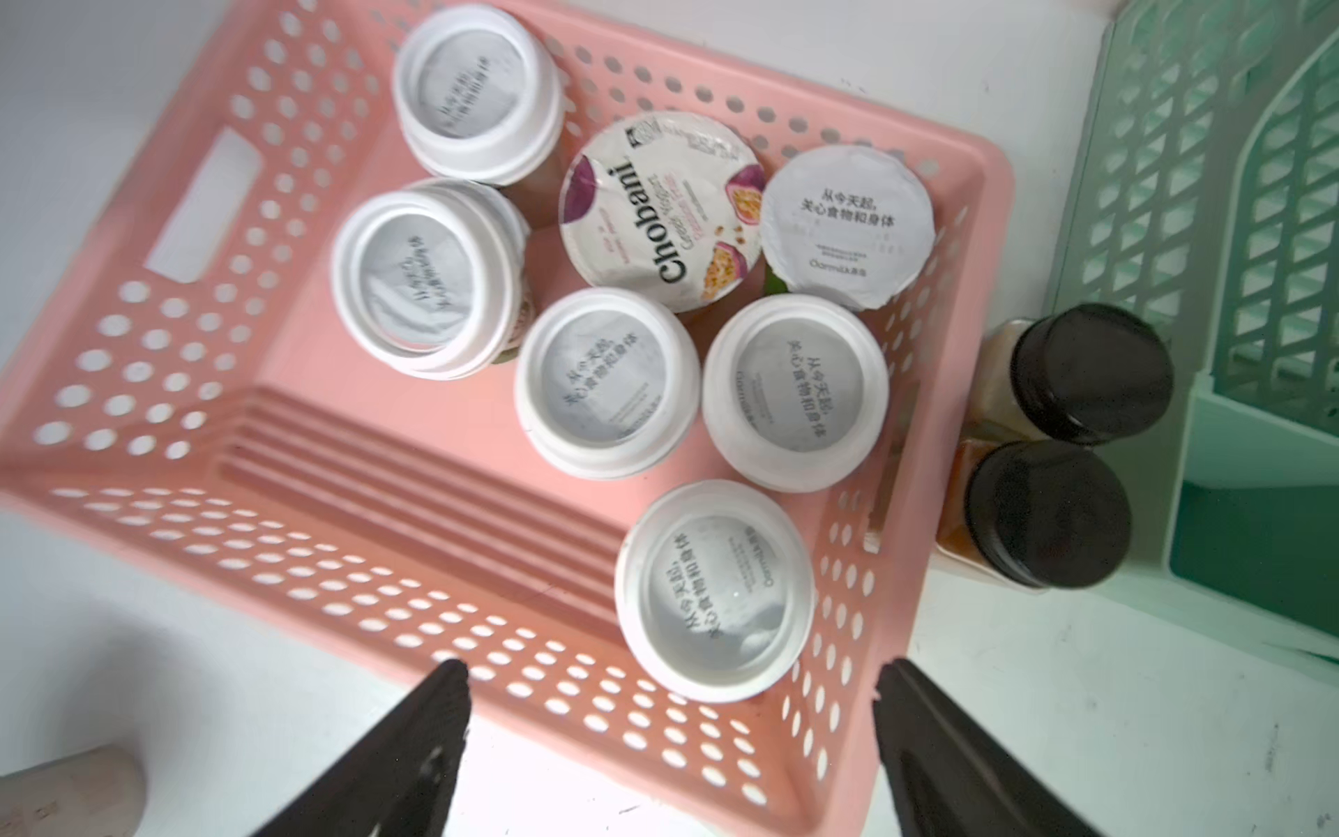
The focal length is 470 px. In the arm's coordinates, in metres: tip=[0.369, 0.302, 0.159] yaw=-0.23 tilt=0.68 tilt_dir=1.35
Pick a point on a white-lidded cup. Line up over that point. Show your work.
White-lidded cup: pixel (713, 591)
Going straight down, the gripper lands at: (672, 620)
Gap right in the picture: about 0.015 m
Gap up in the picture: about 0.008 m
Picture right, in the arm's axes = (cos(yaw), sin(yaw)) = (cos(-0.23), sin(-0.23)) = (0.974, -0.228)
Picture up, in the arm's axes = (-sin(yaw), cos(yaw)) = (0.228, 0.974)
Move = gap right * picture right + gap up * picture up = 0.015 * (0.974, -0.228) + 0.008 * (0.228, 0.974) = (0.016, 0.004) m
New position = tip + move = (0.369, 0.302) + (0.016, 0.004) = (0.385, 0.306) m
Distance to move = sqrt(0.016^2 + 0.004^2) = 0.016 m
Lined up before the move (within 0.02 m)? 0.016 < 0.02, so yes
